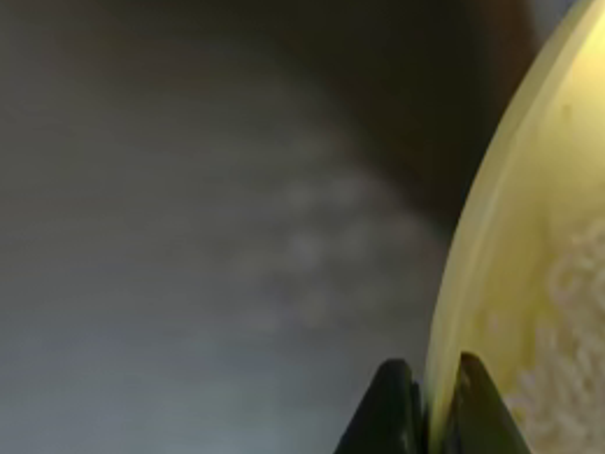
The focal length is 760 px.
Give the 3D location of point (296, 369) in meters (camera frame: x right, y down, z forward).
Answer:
(-0.001, 0.045, 0.253)

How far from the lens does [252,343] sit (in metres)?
0.250

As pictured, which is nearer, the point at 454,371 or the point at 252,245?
the point at 454,371

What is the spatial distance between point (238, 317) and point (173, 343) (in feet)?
0.068

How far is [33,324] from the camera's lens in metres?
0.237

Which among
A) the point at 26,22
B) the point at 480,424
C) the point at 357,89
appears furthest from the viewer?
the point at 357,89

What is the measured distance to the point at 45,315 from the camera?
9.36 inches

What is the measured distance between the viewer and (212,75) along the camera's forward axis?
24.6 cm

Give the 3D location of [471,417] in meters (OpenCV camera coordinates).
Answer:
(0.017, 0.019, 0.077)

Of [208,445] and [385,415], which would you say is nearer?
[385,415]

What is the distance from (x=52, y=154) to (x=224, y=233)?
0.056m

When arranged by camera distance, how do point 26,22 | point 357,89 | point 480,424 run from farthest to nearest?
point 357,89 → point 26,22 → point 480,424

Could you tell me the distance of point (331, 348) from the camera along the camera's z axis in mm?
256

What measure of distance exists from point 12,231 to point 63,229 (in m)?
0.014

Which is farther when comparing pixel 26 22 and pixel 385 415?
pixel 26 22

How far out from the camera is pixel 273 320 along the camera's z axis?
251 mm

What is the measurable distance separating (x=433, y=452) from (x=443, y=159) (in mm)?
196

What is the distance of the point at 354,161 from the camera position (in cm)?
25.6

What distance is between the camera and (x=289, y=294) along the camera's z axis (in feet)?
0.828

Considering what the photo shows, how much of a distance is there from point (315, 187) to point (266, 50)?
1.89 inches

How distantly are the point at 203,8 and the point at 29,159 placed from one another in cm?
7.0

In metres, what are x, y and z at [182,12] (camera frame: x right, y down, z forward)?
(-0.038, -0.069, 0.244)

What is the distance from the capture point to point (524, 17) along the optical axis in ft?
0.881
